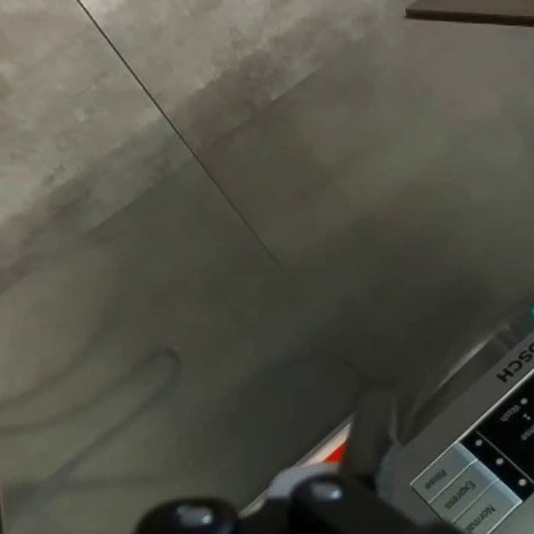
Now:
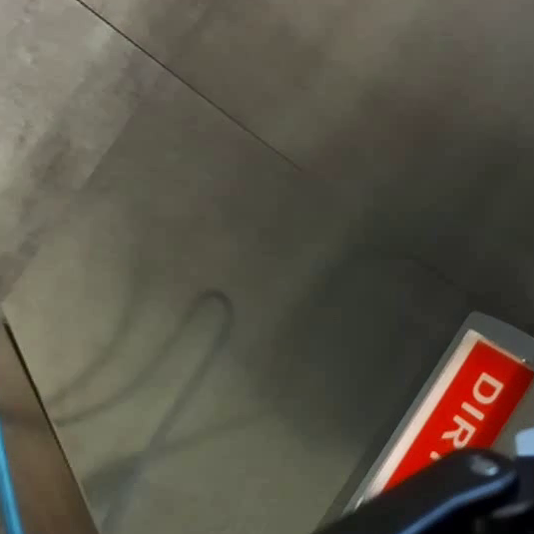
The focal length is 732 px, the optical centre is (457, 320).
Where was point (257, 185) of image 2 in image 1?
[234, 272]
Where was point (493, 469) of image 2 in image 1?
on the gripper
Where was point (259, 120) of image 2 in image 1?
[254, 222]
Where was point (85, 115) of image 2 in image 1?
[112, 174]
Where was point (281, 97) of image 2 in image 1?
[278, 210]
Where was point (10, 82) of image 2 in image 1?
[59, 131]
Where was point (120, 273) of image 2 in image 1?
[96, 311]
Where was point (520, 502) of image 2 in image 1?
on the gripper
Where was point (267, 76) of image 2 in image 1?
[272, 190]
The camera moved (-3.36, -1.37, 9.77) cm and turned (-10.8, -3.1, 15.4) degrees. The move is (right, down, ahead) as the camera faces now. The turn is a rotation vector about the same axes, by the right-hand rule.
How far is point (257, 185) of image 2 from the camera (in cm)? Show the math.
Match in image 1: (234, 272)
Lens distortion: small
Corrected for the turn = (234, 272) rotated by (10.8, 3.1, -15.4) degrees = (248, 191)
Parallax in x = 248 - 257 = -9 px, too small to triangulate
Depth ≈ 48.8 cm
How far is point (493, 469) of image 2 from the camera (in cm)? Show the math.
Match in image 1: it moves with the camera, so can't triangulate
Depth ≈ 11.8 cm
